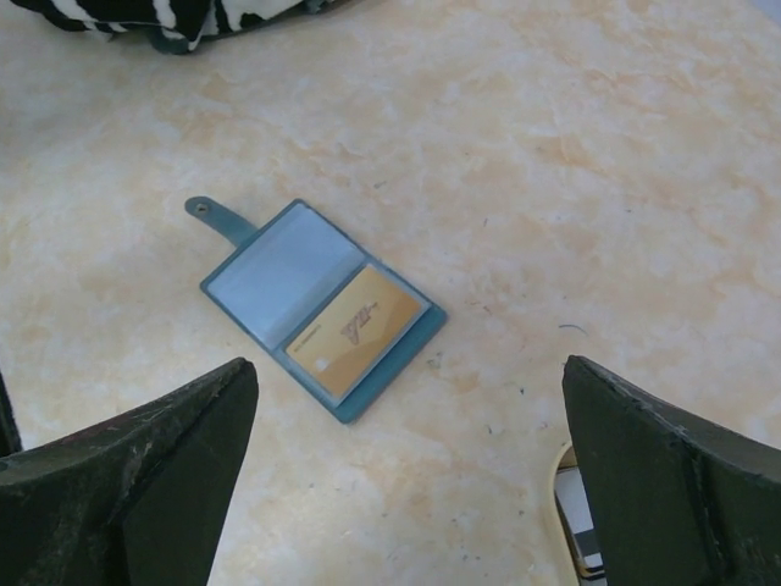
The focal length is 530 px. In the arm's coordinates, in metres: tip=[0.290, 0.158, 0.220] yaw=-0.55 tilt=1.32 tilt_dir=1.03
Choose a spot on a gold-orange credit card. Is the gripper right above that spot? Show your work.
Gold-orange credit card: at (367, 316)
Going straight down, the gripper lands at: (424, 470)
Gap right in the image ≈ -0.039 m
Gap up in the image ≈ 0.103 m
Image right, in the arm's axes = (cos(yaw), sin(yaw)) = (cos(-0.55), sin(-0.55)) = (0.853, -0.523)
Image up, in the arm's axes = (-sin(yaw), cos(yaw)) = (0.523, 0.853)
Move = gap right · image right + gap up · image up = -0.039 · (0.853, -0.523) + 0.103 · (0.523, 0.853) = (0.021, 0.108) m
New position = tip + move = (0.290, 0.158) + (0.021, 0.108) = (0.311, 0.266) m
Distance to move = √(0.021² + 0.108²) = 0.110 m
Lined up (within 0.02 m)? 0.110 ≥ 0.02, so no
